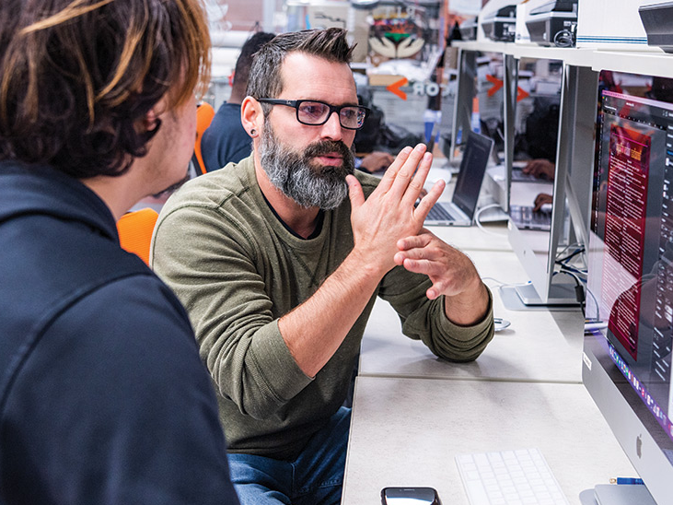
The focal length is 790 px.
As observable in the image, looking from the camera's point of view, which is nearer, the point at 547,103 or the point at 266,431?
the point at 266,431

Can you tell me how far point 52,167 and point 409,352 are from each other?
106 cm

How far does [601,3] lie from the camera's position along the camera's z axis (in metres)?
1.51

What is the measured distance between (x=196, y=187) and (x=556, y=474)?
33.1 inches

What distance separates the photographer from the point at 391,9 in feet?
15.4

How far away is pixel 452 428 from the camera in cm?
129

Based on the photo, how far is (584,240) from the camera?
1659mm

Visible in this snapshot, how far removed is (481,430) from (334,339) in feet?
0.92

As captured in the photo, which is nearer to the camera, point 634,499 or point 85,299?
point 85,299

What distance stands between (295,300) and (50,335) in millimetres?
935

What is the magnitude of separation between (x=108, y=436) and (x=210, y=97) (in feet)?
13.0

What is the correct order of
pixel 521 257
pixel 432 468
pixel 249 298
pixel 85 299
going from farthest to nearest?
pixel 521 257, pixel 249 298, pixel 432 468, pixel 85 299

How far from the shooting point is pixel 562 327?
179cm

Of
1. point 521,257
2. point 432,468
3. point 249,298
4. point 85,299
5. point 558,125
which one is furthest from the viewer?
point 521,257

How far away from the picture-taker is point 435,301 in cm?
161

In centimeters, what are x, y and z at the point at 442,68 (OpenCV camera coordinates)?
(63, -110, 465)

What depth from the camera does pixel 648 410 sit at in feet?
2.96

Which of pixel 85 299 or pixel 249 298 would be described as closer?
pixel 85 299

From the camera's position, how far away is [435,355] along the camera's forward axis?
1633 mm

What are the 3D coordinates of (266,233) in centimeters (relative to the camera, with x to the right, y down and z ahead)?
(-13, -4, 150)

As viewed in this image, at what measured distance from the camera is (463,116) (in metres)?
3.89

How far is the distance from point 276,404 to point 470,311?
1.42 ft

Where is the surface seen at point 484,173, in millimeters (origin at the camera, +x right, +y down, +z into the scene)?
(545, -289, 2864)
